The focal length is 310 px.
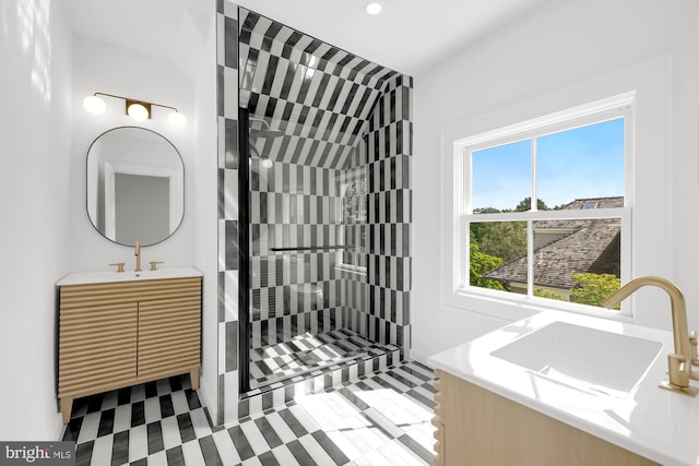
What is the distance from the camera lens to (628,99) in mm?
1582

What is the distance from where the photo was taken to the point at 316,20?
6.68 ft

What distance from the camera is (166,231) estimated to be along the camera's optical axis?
2.60 m

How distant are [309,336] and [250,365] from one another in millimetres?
650

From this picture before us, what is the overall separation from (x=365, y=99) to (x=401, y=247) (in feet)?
4.71

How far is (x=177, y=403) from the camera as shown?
208 cm

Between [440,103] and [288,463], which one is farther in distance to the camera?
[440,103]

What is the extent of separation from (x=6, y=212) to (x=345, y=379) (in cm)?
210

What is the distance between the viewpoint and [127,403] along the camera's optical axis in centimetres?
207

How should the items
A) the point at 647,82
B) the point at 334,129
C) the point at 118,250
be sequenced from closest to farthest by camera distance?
the point at 647,82 → the point at 118,250 → the point at 334,129

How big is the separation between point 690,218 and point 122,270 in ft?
11.1

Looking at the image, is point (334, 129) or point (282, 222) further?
point (334, 129)

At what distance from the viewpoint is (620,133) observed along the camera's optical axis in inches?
65.9

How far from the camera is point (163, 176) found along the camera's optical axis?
260 centimetres

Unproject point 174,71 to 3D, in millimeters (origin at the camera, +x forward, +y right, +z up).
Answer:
(2672, -1514, 1396)

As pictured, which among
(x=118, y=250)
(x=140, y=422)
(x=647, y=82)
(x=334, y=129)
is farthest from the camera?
(x=334, y=129)

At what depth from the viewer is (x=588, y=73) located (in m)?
1.69

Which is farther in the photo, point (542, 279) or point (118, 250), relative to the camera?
point (118, 250)

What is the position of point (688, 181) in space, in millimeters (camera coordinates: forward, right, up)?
(1371, 1503, 228)

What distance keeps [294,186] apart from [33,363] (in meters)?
1.77

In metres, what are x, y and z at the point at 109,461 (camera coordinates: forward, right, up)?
(1.55, -1.20, -1.14)

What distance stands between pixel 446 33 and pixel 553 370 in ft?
7.01

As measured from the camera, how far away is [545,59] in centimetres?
185
